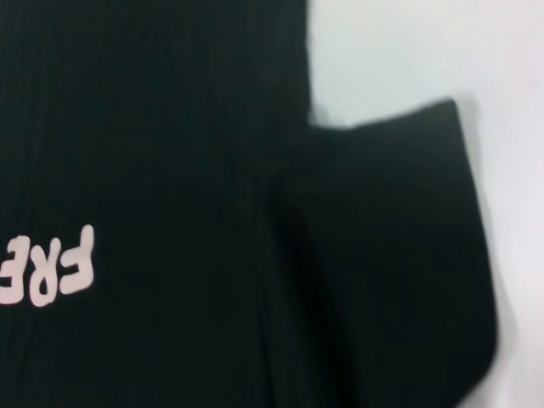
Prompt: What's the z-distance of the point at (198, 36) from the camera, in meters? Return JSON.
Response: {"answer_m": 0.36}

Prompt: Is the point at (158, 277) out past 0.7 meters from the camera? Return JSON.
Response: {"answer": false}

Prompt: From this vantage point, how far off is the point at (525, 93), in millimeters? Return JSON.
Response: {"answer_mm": 233}

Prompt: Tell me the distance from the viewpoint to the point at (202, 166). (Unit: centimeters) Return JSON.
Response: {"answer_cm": 33}

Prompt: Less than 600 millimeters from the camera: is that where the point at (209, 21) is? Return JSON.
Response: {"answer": true}

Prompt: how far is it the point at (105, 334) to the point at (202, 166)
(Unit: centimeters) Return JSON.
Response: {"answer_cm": 13}

